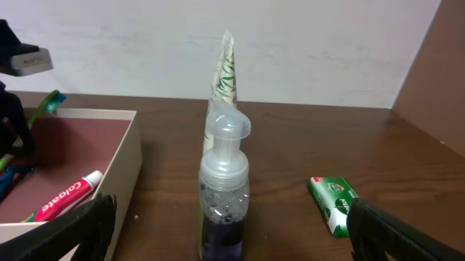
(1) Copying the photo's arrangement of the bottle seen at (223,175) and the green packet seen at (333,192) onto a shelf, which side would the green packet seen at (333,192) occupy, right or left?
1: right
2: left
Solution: 1: right
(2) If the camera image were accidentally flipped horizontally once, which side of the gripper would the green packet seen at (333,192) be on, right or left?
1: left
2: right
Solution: 1: left
